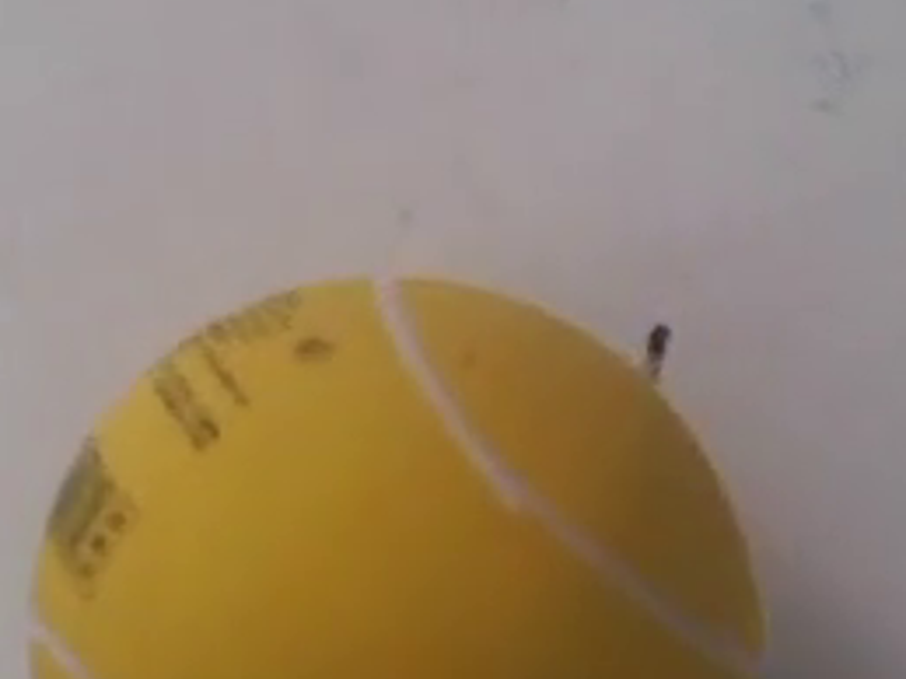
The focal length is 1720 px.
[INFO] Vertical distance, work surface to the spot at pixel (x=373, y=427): 0.05 meters
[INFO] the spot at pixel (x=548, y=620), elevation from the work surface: 0.05 meters
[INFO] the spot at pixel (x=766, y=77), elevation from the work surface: 0.00 meters
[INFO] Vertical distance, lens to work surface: 0.18 meters
